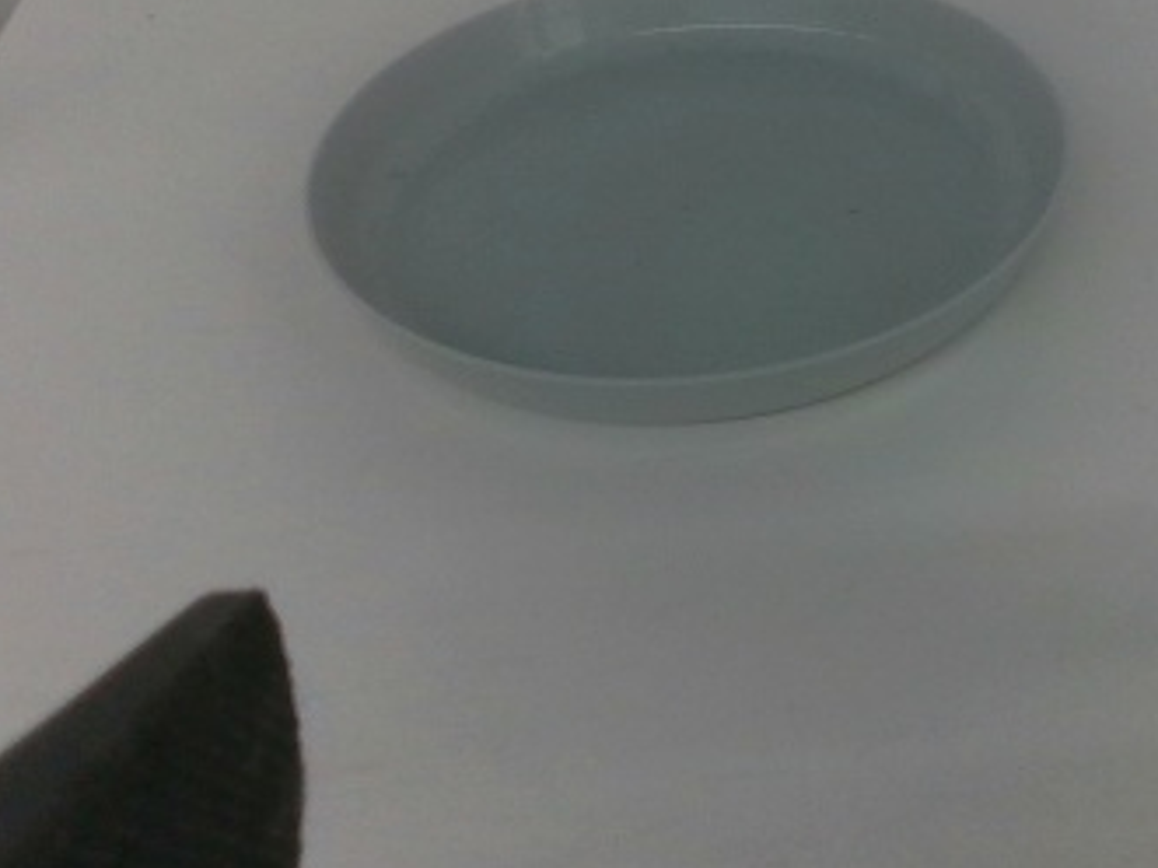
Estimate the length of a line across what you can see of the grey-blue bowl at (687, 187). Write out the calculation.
True span ≈ 18.1 cm
Edge pixels: (309, 196), (1051, 196)
Apparent span = 1051 − 309 = 742 px
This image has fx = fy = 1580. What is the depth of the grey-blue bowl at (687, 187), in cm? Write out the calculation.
Distance from the camera = focal length × true span ÷ apparent span = 1580 × 18.1 ÷ 742 = 38.5 cm
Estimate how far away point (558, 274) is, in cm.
38.0
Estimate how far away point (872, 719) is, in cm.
27.1
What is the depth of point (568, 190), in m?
0.411
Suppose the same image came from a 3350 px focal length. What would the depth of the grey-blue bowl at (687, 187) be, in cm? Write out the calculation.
Distance from the camera = focal length × true span ÷ apparent span = 3350 × 18.1 ÷ 742 = 81.7 cm
